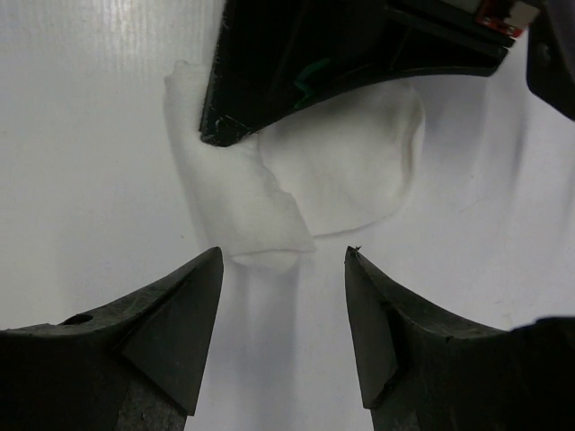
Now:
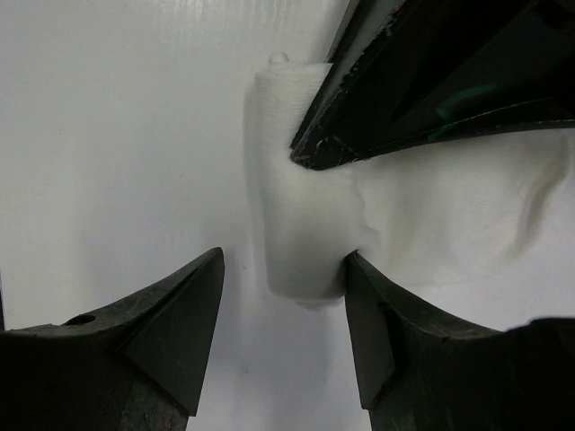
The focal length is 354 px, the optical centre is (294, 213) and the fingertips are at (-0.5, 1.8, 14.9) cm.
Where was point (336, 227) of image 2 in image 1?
[255, 192]
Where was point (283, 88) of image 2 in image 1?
[182, 84]
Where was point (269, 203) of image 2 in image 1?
[192, 177]
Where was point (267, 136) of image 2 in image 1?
[177, 123]
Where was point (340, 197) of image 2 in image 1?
[249, 166]
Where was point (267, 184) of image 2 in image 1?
[186, 162]
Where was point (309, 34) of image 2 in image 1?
[201, 44]
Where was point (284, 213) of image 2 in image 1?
[204, 182]
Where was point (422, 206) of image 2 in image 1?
[321, 163]
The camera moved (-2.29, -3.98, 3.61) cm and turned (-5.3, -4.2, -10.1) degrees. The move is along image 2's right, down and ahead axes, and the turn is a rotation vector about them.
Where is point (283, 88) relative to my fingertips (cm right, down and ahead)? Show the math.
Match in image 1: (182, 84)
Lens distortion: small
With the camera's turn undone = (182, 84) rotated by (5.3, 4.2, 10.1) degrees = (233, 32)
Disparity in y = 32 - 88 = -56 px
Pixels from centre = 32 - 213 = -181 px
Depth = (focal length * move down - pixels from centre * move ahead) / disparity = (354 * (-3.98) - (-181) * 3.61) / (-56) = (-1408.92 - (-653.41)) / (-56) = -755.51 / (-56) = 13.5 cm
Right of the camera = (x - centre x) * depth / focal length = (283 - 294) * 13.5 / 354 = -0.4 cm
Down from the camera = (y - centre y) * depth / focal length = (88 - 213) * 13.5 / 354 = -4.8 cm
Offset = (right, down, depth) - fingertips = (-0.4, -4.8, 13.5) - (-0.5, 1.8, 14.9) = (0.1, -6.6, -1.4) cm
Between the fingers? no
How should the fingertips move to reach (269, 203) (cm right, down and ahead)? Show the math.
Match in image 1: (192, 177)
Lens distortion: small
With the camera's turn undone = (192, 177) rotated by (5.3, 4.2, 10.1) degrees = (229, 129)
Disparity in y = 129 - 203 = -74 px
Pixels from centre = 129 - 213 = -84 px
Depth = (focal length * move down - pixels from centre * move ahead) / disparity = (354 * (-3.98) - (-84) * 3.61) / (-74) = (-1408.92 - (-303.24)) / (-74) = -1105.68 / (-74) = 14.9 cm
Right of the camera = (x - centre x) * depth / focal length = (269 - 294) * 14.9 / 354 = -1.1 cm
Down from the camera = (y - centre y) * depth / focal length = (203 - 213) * 14.9 / 354 = -0.4 cm
Offset = (right, down, depth) - fingertips = (-1.1, -0.4, 14.9) - (-0.5, 1.8, 14.9) = (-0.6, -2.2, 0.0) cm
Between the fingers? no
